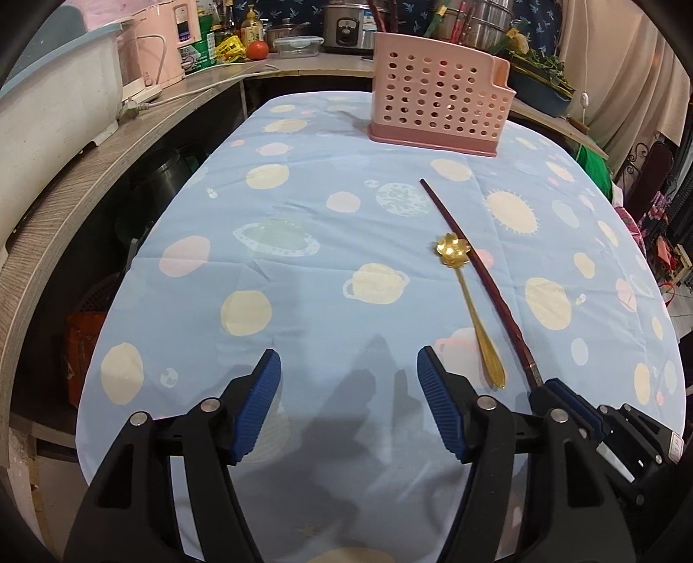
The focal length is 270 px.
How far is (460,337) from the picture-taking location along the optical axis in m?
0.16

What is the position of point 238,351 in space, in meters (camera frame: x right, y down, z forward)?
(-0.066, 0.043, 0.148)

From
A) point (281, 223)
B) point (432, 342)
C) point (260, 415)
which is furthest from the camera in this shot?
point (281, 223)

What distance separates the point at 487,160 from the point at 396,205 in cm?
18.3

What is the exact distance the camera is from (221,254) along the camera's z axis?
7.49 inches

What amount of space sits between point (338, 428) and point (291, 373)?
0.135 feet

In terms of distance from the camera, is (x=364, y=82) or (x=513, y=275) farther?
(x=364, y=82)

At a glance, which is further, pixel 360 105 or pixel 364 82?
pixel 364 82

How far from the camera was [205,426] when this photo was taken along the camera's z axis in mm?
62

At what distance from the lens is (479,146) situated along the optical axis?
0.30 metres

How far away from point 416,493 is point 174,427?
0.12 m

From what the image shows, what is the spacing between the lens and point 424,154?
11.32 inches

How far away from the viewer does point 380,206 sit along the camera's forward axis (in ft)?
0.74

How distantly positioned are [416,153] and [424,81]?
3.64 inches

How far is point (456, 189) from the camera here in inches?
9.76

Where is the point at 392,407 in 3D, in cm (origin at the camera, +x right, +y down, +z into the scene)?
(2.5, 7.0, 13.3)

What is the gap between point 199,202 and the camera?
22.7 centimetres

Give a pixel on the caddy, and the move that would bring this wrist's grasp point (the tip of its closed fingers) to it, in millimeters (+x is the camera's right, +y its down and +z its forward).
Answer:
(438, 108), offset (109, -243, 128)
